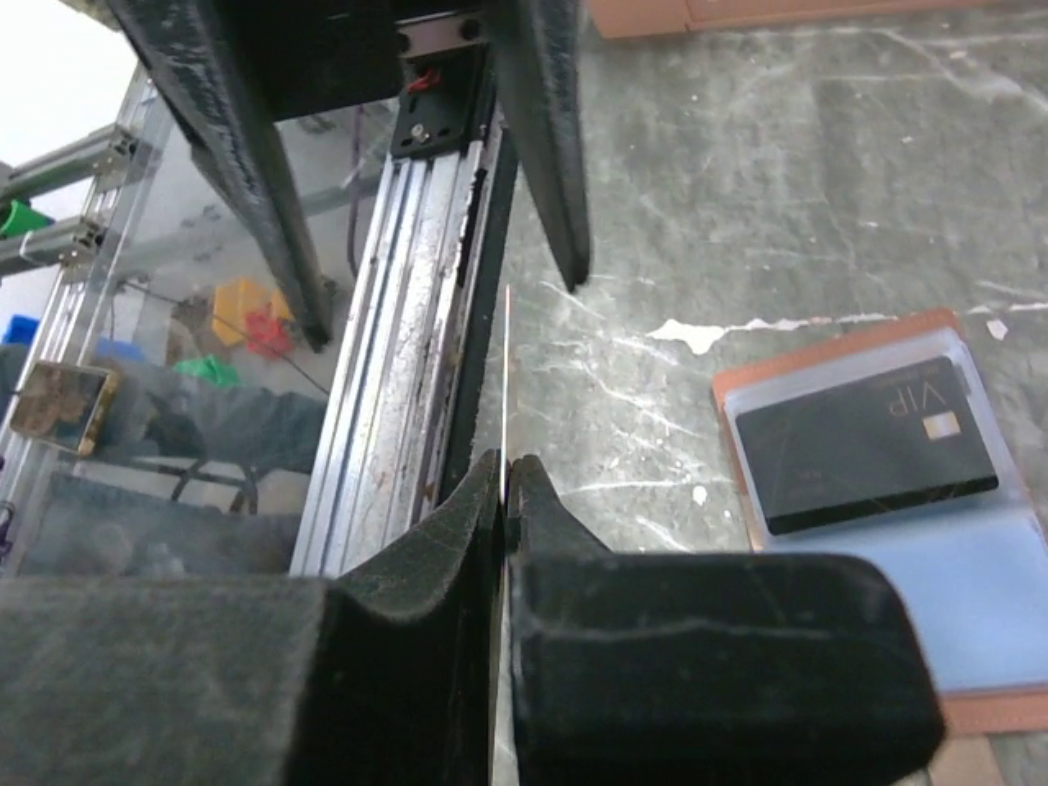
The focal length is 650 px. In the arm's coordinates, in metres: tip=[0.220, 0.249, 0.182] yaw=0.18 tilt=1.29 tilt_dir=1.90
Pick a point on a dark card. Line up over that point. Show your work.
Dark card: at (881, 442)
Where the gripper would land: (709, 549)
Gap right in the picture ≈ 0.076 m
Gap up in the picture ≈ 0.035 m
Picture right, in the arm's axes = (cos(yaw), sin(yaw)) = (cos(0.18), sin(0.18)) = (0.984, 0.179)
Picture up, in the arm's axes = (-sin(yaw), cos(yaw)) = (-0.179, 0.984)
Move = gap right × picture right + gap up × picture up = 0.076 × (0.984, 0.179) + 0.035 × (-0.179, 0.984) = (0.069, 0.048) m
Target = tip + move = (0.220, 0.249) + (0.069, 0.048) = (0.289, 0.297) m
Length of the move = √(0.069² + 0.048²) = 0.084 m
Lined up before moving (within 0.02 m)? 0.084 ≥ 0.02, so no
